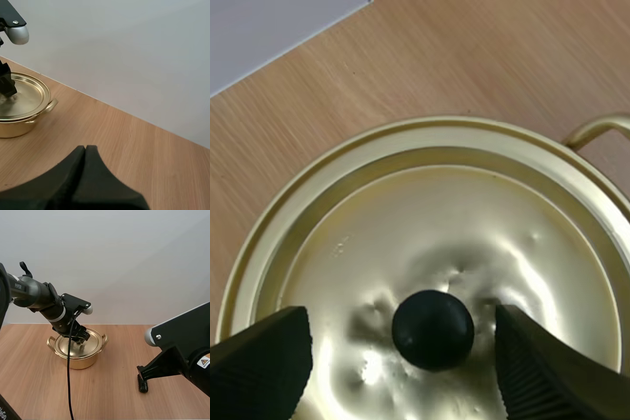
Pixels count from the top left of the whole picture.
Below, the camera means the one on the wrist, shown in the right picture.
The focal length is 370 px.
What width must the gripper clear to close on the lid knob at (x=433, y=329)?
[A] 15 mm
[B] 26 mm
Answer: [B] 26 mm
